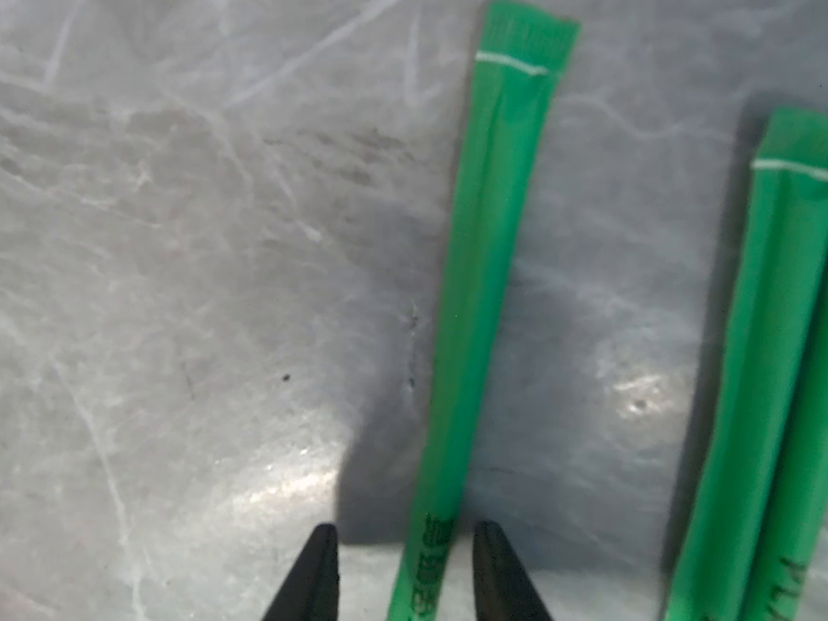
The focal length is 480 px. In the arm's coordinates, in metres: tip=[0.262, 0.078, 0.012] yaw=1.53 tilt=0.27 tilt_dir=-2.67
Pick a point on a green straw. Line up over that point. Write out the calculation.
Green straw: at (528, 40)
Going straight down, the gripper lands at: (410, 552)
Offset right in the picture ≈ 0.018 m
Offset up in the picture ≈ 0.088 m
Picture right, in the arm's axes = (cos(yaw), sin(yaw)) = (cos(1.53), sin(1.53)) = (0.041, 0.999)
Picture up, in the arm's axes = (-sin(yaw), cos(yaw)) = (-0.999, 0.041)
Move = offset right × picture right + offset up × picture up = 0.018 × (0.041, 0.999) + 0.088 × (-0.999, 0.041) = (-0.087, 0.022) m
Goal = tip + move = (0.262, 0.078) + (-0.087, 0.022) = (0.175, 0.100) m
Distance to move = √((-0.087)² + 0.022²) = 0.090 m
Already lined up (within 0.02 m)? 0.090 ≥ 0.02, so no
